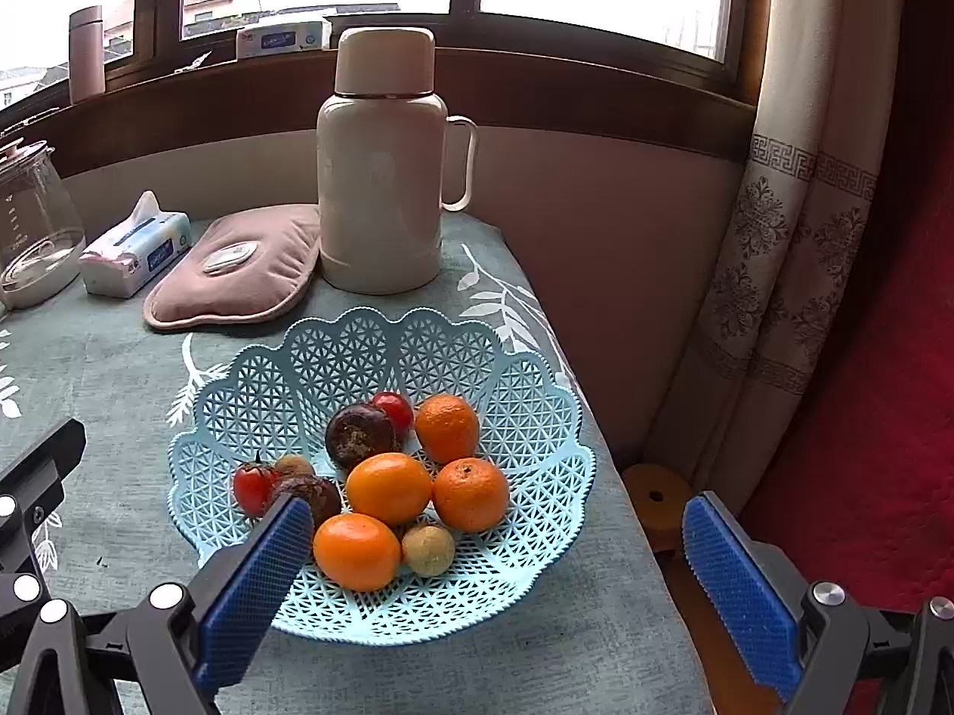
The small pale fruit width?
It measures about 2.6 centimeters.
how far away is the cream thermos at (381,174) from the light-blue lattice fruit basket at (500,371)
It comes to 21.0 centimeters.
